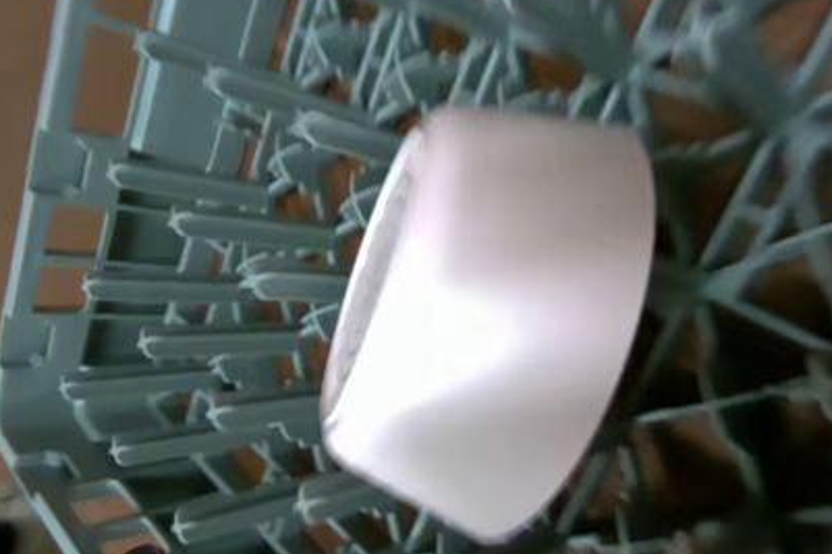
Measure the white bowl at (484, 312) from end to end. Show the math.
Actual span ≈ 10.7 cm
Edges: (428, 510), (553, 117)
Span in the image = √((553 − 428)² + (510 − 117)²) = 412 px
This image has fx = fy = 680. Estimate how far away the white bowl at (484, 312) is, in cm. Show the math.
Distance from the camera = focal length × actual span ÷ span in the image = 680 × 10.7 ÷ 412 = 17.7 cm
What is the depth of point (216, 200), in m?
0.358
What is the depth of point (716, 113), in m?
0.211
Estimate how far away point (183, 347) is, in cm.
37.2
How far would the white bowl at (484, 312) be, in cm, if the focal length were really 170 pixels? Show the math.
Distance from the camera = focal length × actual span ÷ span in the image = 170 × 10.7 ÷ 412 = 4.4 cm
